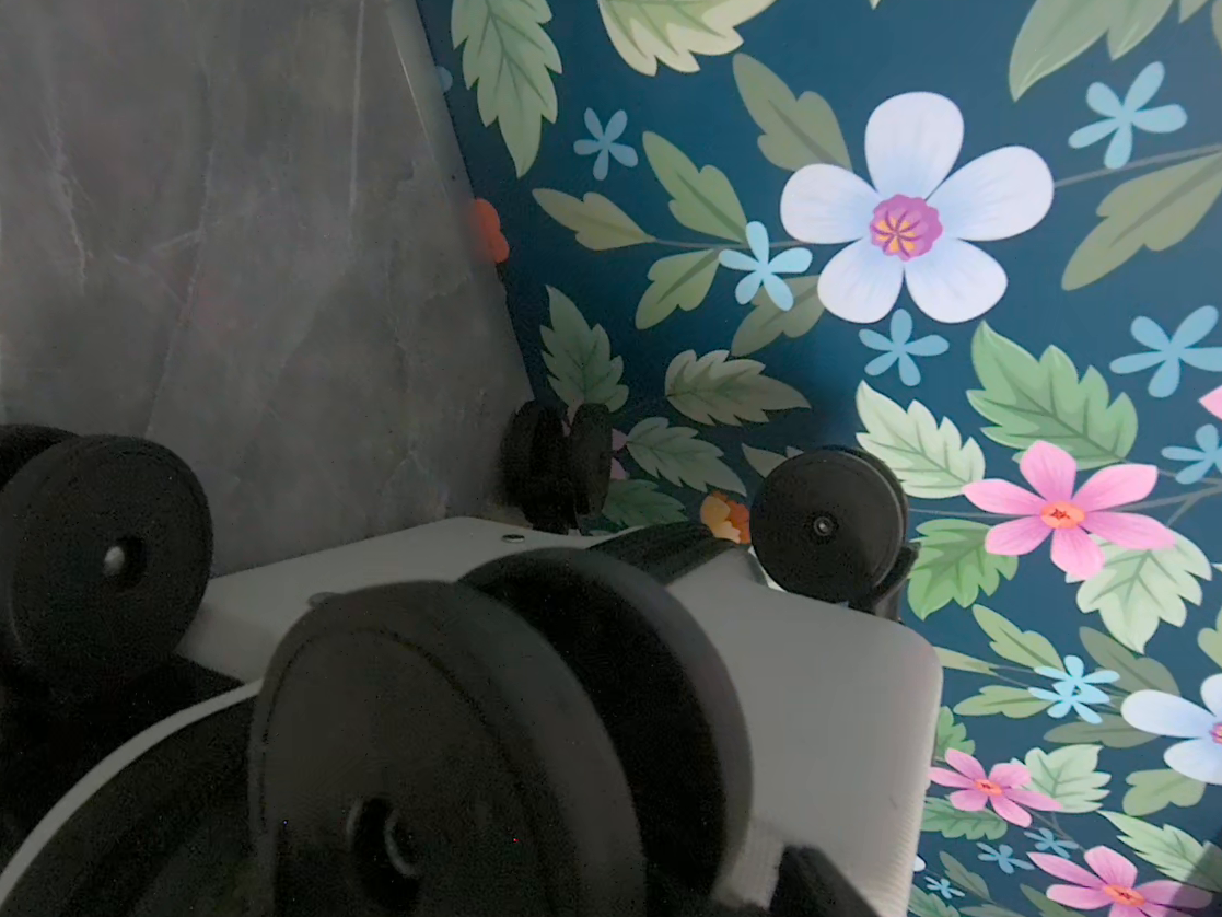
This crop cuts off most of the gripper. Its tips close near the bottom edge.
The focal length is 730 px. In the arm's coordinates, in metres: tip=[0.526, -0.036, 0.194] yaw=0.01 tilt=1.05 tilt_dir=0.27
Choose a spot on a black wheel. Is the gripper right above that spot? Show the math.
Black wheel: pixel (467, 835)
Where the gripper would land: (11, 660)
Gap right in the image ≈ -0.013 m (measured in the arm's xy plane; from this camera angle, the point appears right of the landing spot)
Gap up in the image ≈ 0.018 m (measured in the arm's xy plane; from this camera angle, the point appears below the landing spot)
Image right, in the arm's axes = (cos(yaw), sin(yaw)) = (cos(0.01), sin(0.01)) = (1.000, 0.010)
Image up, in the arm's axes = (-sin(yaw), cos(yaw)) = (-0.010, 1.000)
Move = gap right × image right + gap up × image up = -0.013 × (1.000, 0.010) + 0.018 × (-0.010, 1.000) = (-0.013, 0.018) m
Target = tip + move = (0.526, -0.036) + (-0.013, 0.018) = (0.513, -0.018) m
Length of the move = √((-0.013)² + 0.018²) = 0.022 m
Lined up (within 0.02 m)? 0.022 ≥ 0.02, so no
